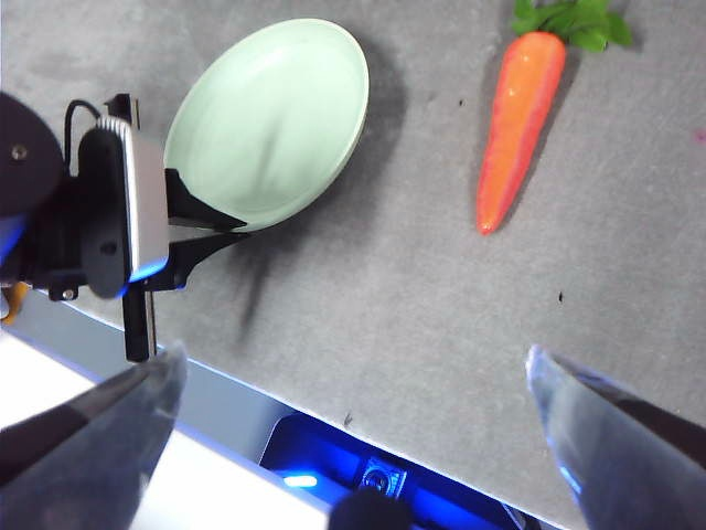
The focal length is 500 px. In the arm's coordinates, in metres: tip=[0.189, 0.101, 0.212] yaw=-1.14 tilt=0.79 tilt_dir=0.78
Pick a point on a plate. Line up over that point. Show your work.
Plate: at (276, 116)
Going straight down, the gripper lands at: (463, 413)
Gap right in the image ≈ -0.145 m
Gap up in the image ≈ 0.250 m
Image right, in the arm's axes = (cos(yaw), sin(yaw)) = (cos(-1.14), sin(-1.14)) = (0.418, -0.909)
Image up, in the arm's axes = (-sin(yaw), cos(yaw)) = (0.909, 0.418)
Move = gap right × image right + gap up × image up = -0.145 × (0.418, -0.909) + 0.250 × (0.909, 0.418) = (0.167, 0.236) m
New position = tip + move = (0.189, 0.101) + (0.167, 0.236) = (0.356, 0.337) m
Length of the move = √(0.167² + 0.236²) = 0.289 m
Lined up before the move (within 0.02 m)? 0.289 ≥ 0.02, so no
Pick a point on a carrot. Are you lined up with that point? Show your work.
Carrot: at (519, 127)
Going straight down, the gripper lands at: (463, 413)
Gap right in the image ≈ 0.052 m
Gap up in the image ≈ 0.178 m
Image right, in the arm's axes = (cos(yaw), sin(yaw)) = (cos(-1.14), sin(-1.14)) = (0.418, -0.909)
Image up, in the arm's axes = (-sin(yaw), cos(yaw)) = (0.909, 0.418)
Move = gap right × image right + gap up × image up = 0.052 × (0.418, -0.909) + 0.178 × (0.909, 0.418) = (0.184, 0.027) m
New position = tip + move = (0.189, 0.101) + (0.184, 0.027) = (0.373, 0.128) m
Length of the move = √(0.184² + 0.027²) = 0.186 m
Lined up (within 0.02 m)? 0.186 ≥ 0.02, so no
